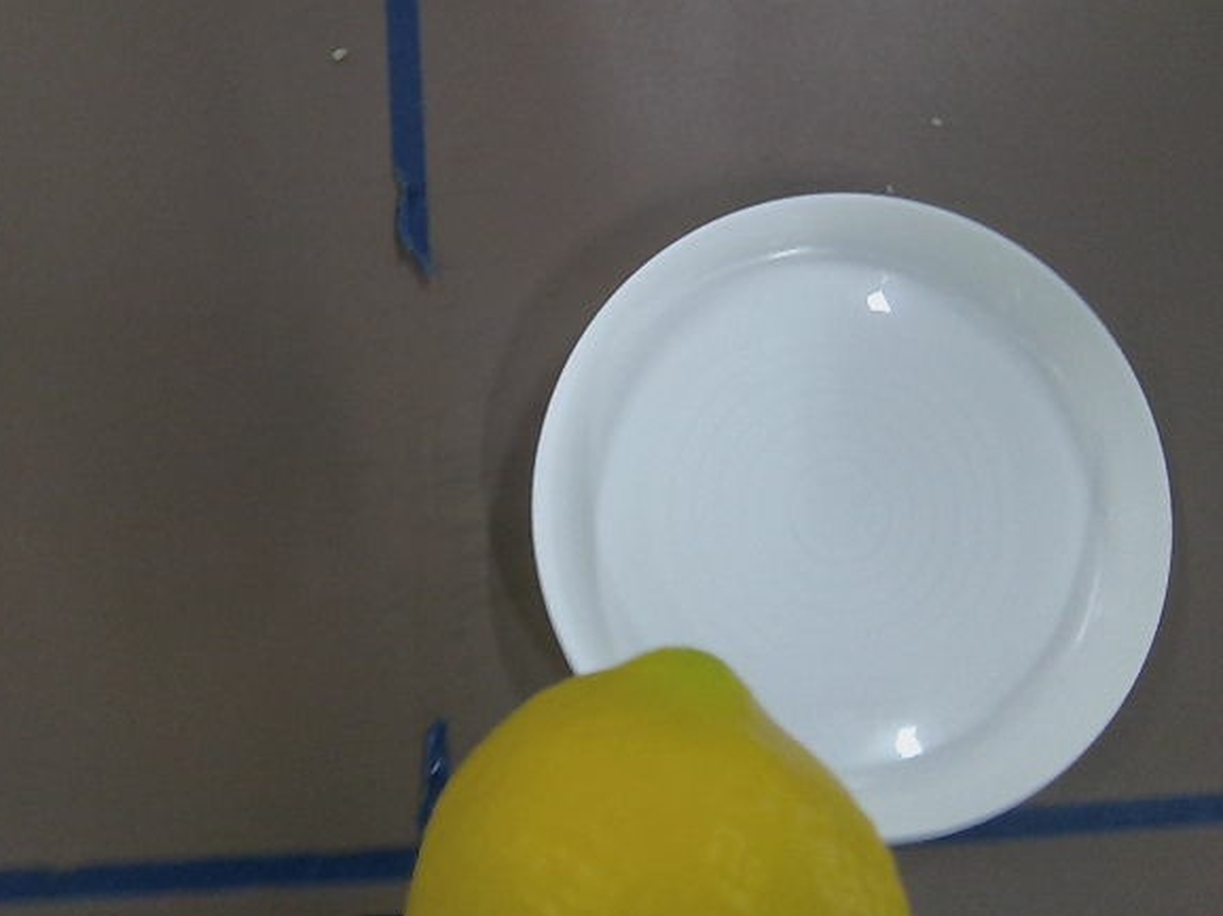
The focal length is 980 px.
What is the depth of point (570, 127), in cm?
29.8
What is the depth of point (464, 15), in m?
0.297
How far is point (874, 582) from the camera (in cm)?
29.1
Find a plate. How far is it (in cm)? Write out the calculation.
Position in the image: (849, 451)
Edge pixels: (581, 340), (1148, 648)
Apparent size = √((1148 - 581)² + (648 - 340)²) = 645 px
Actual size ≈ 19.0 cm
Distance from the camera = focal length × actual size / apparent size = 980 × 19.0 / 645 = 28.9 cm
